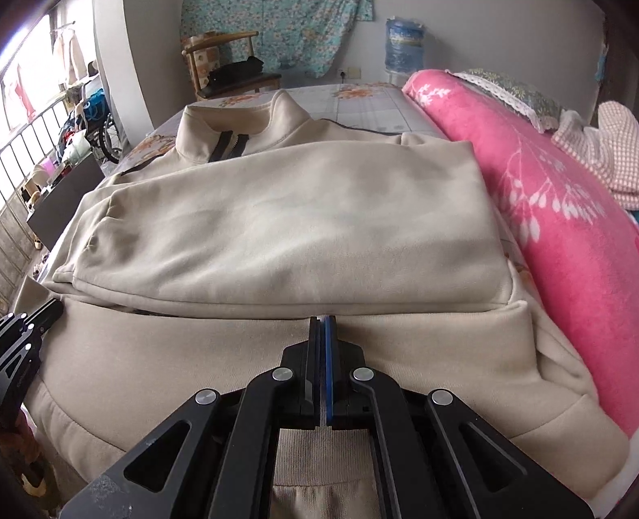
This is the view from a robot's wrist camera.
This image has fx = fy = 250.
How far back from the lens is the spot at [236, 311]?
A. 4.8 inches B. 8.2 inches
A
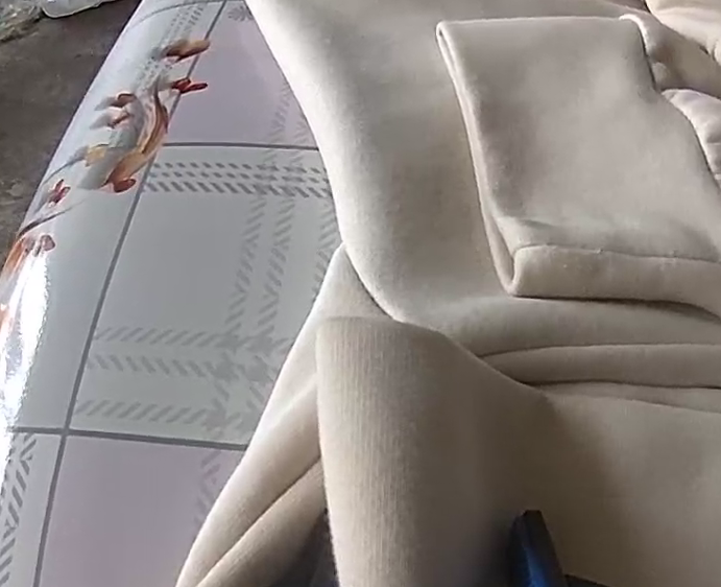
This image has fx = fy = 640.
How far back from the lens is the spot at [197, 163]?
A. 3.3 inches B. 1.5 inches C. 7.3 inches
C
